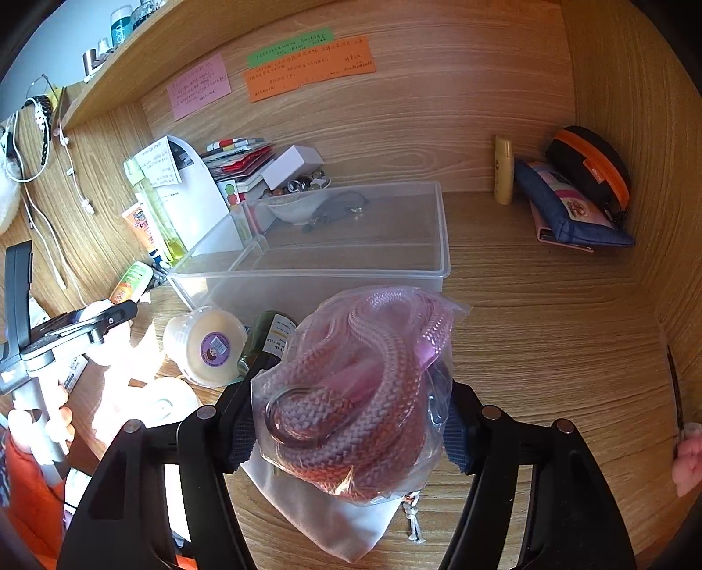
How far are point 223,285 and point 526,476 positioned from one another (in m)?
0.272

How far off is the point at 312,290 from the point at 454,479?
0.529 ft

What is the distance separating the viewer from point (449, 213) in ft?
1.151

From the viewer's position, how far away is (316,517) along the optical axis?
0.104 m

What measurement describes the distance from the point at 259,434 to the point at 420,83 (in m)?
0.430

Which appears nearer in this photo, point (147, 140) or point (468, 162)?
point (468, 162)

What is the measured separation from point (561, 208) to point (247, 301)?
1.082ft

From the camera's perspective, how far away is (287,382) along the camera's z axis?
8.8 centimetres

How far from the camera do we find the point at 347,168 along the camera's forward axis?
0.411 metres

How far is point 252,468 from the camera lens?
0.133 m

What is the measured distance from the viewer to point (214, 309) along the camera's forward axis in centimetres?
20.0

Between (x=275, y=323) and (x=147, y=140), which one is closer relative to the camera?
(x=275, y=323)

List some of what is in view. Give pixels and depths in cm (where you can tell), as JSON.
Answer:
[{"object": "cream tub", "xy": [206, 347], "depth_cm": 19.3}, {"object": "yellow tube", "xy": [503, 171], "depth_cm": 30.7}, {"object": "empty clear plastic bin", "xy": [316, 259]}, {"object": "dark bottle", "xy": [268, 342], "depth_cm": 18.6}, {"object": "white drawstring pouch", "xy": [325, 522], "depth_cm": 10.1}]

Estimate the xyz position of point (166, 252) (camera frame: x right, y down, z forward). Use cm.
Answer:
(-30.7, -6.6, 38.4)

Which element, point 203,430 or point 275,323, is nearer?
point 203,430

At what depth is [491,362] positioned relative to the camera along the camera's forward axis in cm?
17.9

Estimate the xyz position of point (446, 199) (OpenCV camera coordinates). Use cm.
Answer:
(15.5, -14.2, 38.4)

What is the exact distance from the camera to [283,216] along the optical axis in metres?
0.360
